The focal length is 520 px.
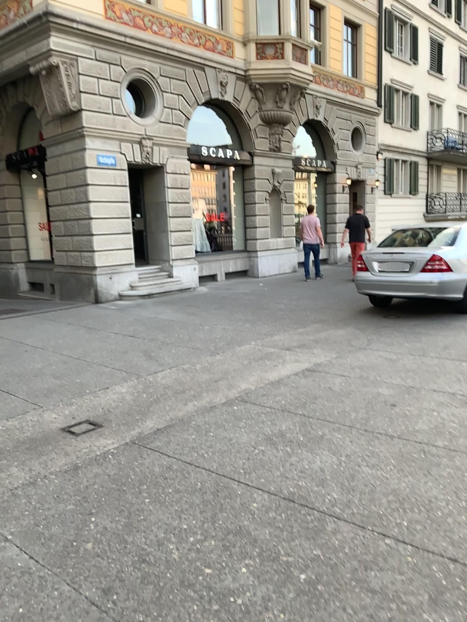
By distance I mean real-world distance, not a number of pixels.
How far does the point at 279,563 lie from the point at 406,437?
5.27 feet

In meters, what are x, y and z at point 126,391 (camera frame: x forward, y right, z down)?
(4.94, -1.03, 0.78)

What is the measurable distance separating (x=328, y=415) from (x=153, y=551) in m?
1.97

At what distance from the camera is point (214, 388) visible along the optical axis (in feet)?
15.9

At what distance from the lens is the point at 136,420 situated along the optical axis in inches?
164

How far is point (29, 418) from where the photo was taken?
171 inches

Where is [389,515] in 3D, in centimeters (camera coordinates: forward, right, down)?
(260, 78, 103)

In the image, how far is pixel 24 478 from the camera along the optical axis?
3.23 metres

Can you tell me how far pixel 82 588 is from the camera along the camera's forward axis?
7.21 ft

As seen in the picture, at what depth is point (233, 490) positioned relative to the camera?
9.64 feet

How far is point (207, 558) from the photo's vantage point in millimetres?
2334

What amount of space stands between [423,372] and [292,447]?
6.85 ft

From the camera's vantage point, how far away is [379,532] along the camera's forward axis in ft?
8.09

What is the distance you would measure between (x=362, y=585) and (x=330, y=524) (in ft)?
1.44

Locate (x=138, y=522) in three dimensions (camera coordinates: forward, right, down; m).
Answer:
(2.67, -0.49, 1.10)

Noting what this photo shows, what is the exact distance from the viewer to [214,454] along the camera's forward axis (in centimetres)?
344
